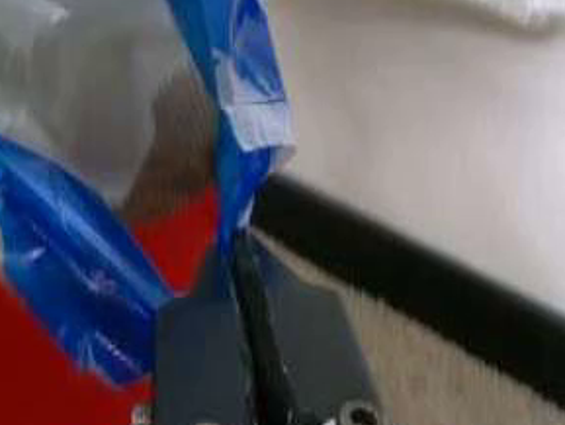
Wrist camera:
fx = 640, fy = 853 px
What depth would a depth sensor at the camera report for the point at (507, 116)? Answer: approx. 47.3 centimeters
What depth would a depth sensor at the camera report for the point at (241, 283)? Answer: approx. 12.9 centimeters
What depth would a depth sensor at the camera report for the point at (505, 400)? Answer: approx. 47.0 centimeters
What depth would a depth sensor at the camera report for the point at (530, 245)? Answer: approx. 47.7 centimeters
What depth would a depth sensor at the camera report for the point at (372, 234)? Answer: approx. 54.6 centimeters
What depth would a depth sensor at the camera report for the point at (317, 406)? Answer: approx. 9.6 centimeters
